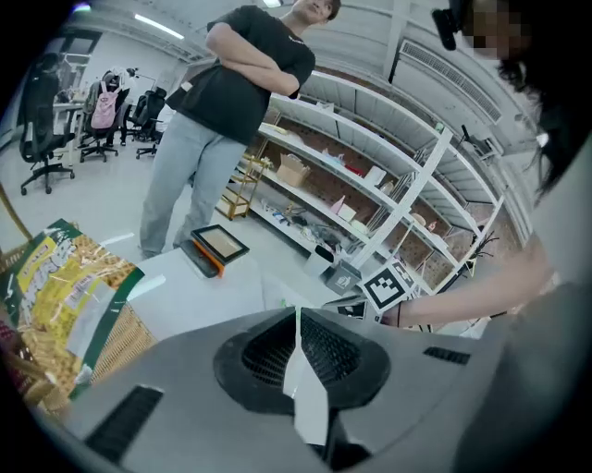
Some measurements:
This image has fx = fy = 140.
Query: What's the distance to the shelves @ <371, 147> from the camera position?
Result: 120.0 centimetres
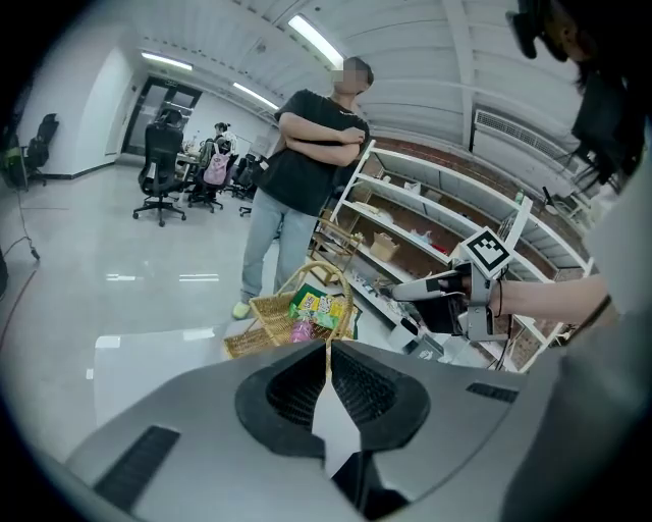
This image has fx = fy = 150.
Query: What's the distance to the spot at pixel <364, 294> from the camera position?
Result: 181.9 centimetres
